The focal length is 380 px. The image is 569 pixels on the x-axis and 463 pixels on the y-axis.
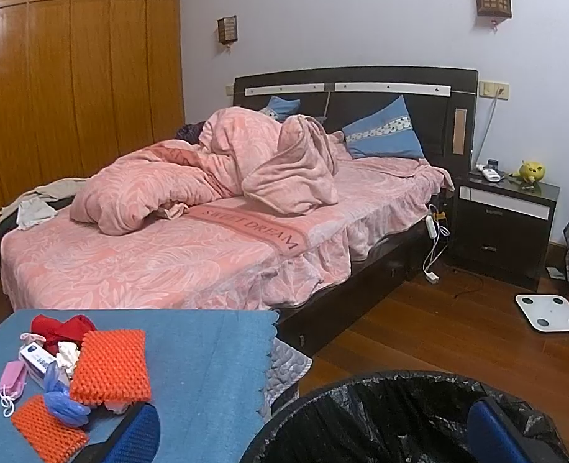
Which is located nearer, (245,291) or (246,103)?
(245,291)

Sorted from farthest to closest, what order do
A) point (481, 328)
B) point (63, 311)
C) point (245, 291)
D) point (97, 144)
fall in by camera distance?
1. point (97, 144)
2. point (481, 328)
3. point (245, 291)
4. point (63, 311)

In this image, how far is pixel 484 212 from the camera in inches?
64.93

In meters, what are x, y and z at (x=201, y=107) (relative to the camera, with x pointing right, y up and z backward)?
(-0.816, 1.235, -3.565)

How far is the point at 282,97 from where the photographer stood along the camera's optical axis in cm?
276.8

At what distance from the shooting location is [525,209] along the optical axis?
1.503 m

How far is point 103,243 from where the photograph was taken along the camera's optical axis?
3.786 ft

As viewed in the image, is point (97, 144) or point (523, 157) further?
point (97, 144)

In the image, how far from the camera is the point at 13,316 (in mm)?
674

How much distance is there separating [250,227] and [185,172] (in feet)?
1.321

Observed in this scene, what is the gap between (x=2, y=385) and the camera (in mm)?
428

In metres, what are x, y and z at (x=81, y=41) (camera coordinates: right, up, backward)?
(-1.800, 1.749, -2.749)

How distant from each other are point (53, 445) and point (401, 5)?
2.534 metres

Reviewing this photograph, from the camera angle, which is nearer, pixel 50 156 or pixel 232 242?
pixel 232 242

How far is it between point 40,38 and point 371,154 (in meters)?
2.870

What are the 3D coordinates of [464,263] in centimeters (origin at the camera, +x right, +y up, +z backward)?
(91.6, -14.0, -179.0)

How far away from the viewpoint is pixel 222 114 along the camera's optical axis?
1.594 metres

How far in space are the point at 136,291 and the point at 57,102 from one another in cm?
282.1

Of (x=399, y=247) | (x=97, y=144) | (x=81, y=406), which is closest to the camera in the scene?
(x=81, y=406)

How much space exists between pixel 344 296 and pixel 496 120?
1.379 metres

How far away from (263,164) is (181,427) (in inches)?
38.74

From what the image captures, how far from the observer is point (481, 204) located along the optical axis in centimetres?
165.4

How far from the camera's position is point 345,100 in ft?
7.855
